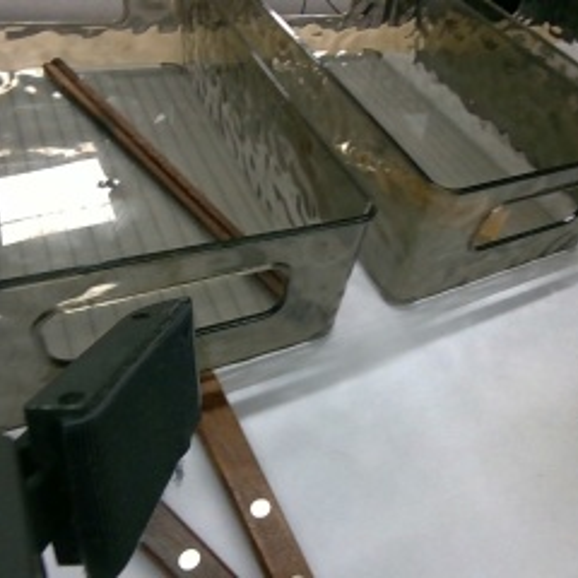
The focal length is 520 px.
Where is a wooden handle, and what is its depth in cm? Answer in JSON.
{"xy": [280, 552], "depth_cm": 17.2}
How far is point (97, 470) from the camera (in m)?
0.064
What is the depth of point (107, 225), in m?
0.262
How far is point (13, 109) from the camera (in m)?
0.308
